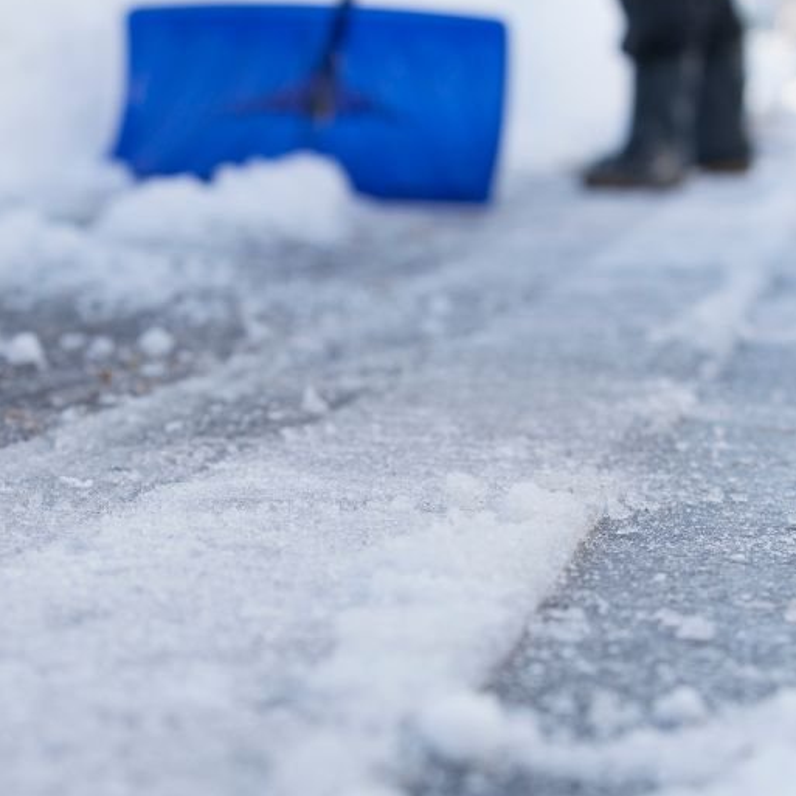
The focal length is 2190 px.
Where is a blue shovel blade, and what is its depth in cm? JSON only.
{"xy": [272, 79], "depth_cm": 356.8}
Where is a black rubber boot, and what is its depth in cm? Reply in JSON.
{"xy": [655, 129], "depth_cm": 398.1}
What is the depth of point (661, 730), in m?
1.861
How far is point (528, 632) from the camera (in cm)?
194.8
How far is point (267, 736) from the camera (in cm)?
184.3
